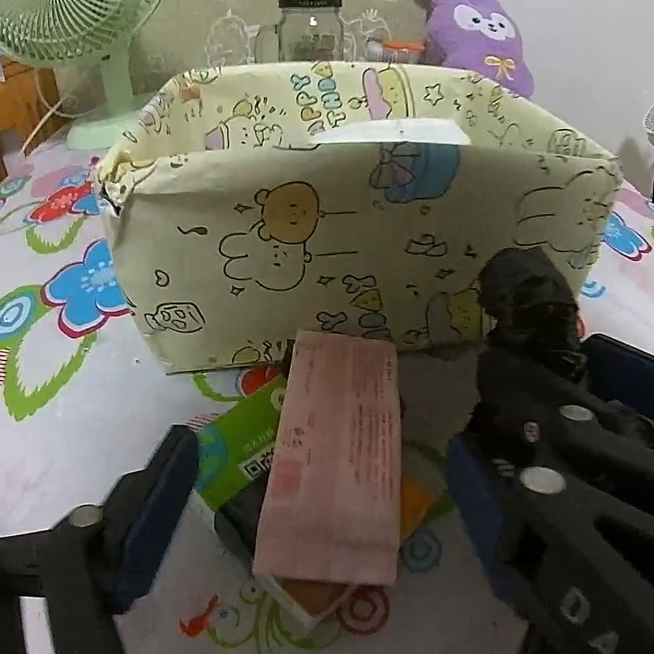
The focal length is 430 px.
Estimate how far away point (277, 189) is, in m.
0.117
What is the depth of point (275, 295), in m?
0.150
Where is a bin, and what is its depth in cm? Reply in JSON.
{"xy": [350, 239], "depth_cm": 13.7}
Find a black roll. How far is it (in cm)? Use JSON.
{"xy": [526, 302], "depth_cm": 11.0}
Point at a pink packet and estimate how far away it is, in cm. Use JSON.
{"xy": [336, 454], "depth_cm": 11.9}
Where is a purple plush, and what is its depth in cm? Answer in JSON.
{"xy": [481, 36], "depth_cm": 41.7}
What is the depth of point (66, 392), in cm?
17.2
